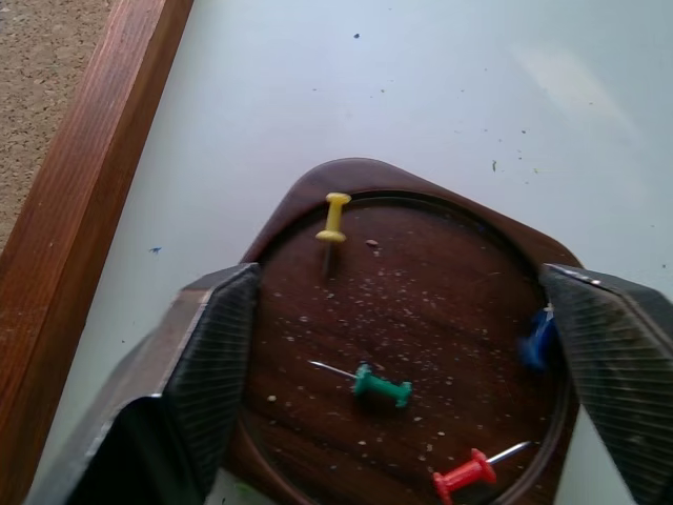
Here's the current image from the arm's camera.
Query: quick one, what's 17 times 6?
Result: 102
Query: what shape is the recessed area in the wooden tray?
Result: Round
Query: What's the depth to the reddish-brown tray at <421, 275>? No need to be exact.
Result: 11cm
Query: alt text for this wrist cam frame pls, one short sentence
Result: Colorful pushpins on a dark wooden tray, seen between two gripper fingers.
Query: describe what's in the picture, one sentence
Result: A gripper's two dark ridged fingers reach over a dark brown wooden tray holding yellow, green, red and blue pushpins, on a white surface with a wooden strip and cork at the left.
